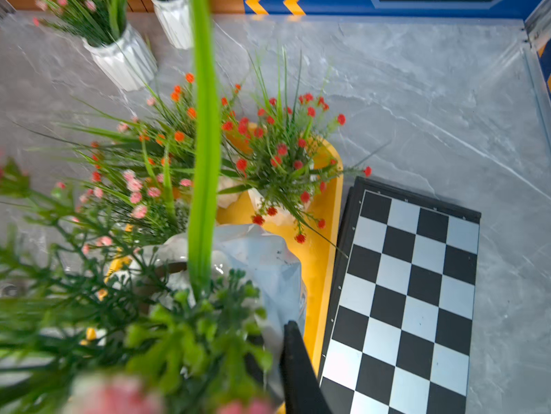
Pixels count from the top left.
Prompt: Quick one: depth of the point at (366, 163)?
Response: 37.0 cm

Prompt: Quick one: depth of the point at (542, 126)?
Response: 37.2 cm

Prompt: Quick one: depth of the point at (167, 29)?
Response: 43.7 cm

